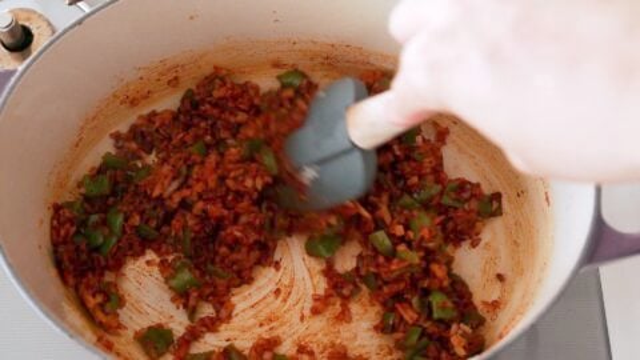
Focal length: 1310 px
depth of the silicone spatula
Answer in centimeters. Round it.
65
